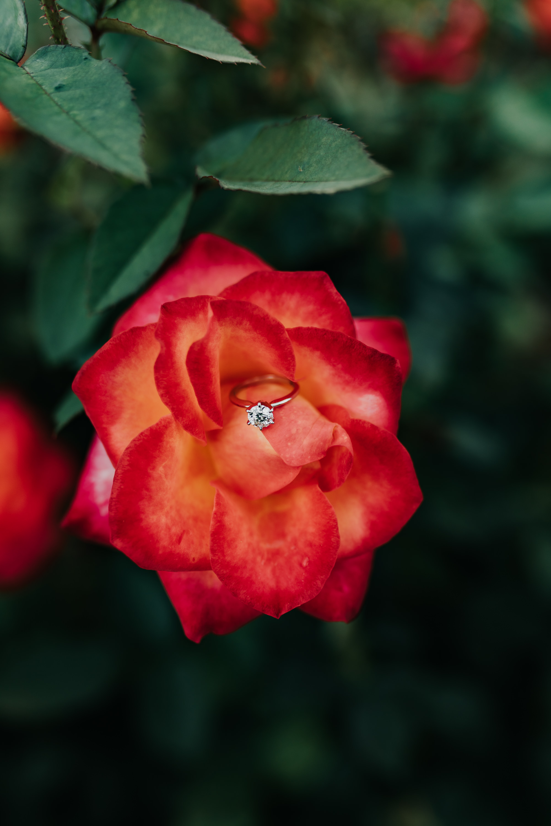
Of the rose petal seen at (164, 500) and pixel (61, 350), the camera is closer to the rose petal seen at (164, 500).
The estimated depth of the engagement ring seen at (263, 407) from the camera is 250 mm.
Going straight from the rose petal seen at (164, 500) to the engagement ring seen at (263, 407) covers 41 mm.
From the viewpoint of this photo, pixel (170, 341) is 229 mm away.
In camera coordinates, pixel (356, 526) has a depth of 244 mm.
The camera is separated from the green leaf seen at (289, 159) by 233 mm.
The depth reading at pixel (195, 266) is 256 mm.
